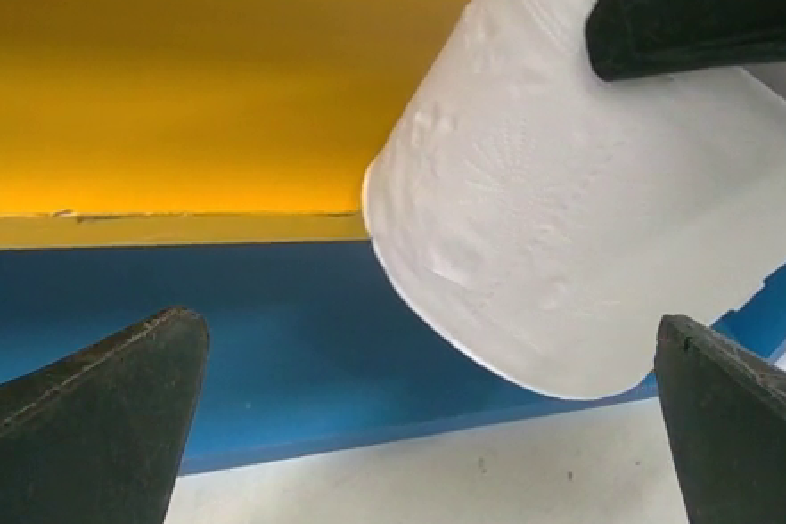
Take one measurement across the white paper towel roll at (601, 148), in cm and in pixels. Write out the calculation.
Physical span ~ 9.4 cm
Endpoints: (453, 32), (766, 277)
Span in the image = sqrt((766 - 453)**2 + (277 - 32)**2) = 397 px
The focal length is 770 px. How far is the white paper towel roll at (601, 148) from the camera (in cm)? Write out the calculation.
Distance from the camera = focal length * physical span / span in the image = 770 * 9.4 / 397 = 18.2 cm
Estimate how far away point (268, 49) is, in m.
0.293
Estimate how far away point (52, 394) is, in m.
0.098
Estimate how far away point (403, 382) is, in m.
0.368
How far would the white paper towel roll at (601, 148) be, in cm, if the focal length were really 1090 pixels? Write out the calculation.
Distance from the camera = focal length * physical span / span in the image = 1090 * 9.4 / 397 = 25.8 cm
